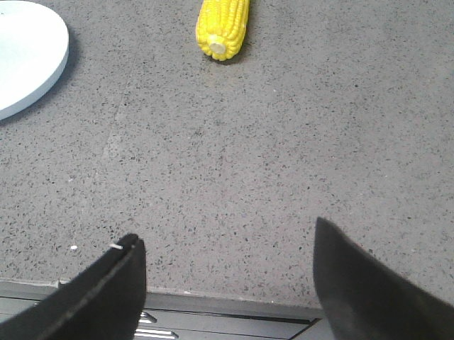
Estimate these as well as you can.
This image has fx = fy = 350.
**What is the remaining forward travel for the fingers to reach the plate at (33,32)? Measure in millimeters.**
roughly 335 millimeters

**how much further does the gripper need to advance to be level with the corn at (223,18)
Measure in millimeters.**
roughly 288 millimeters

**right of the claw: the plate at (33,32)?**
no

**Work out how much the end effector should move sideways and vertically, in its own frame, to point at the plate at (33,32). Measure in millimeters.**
left 227 millimeters, up 68 millimeters

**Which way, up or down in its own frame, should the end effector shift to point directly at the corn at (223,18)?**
up

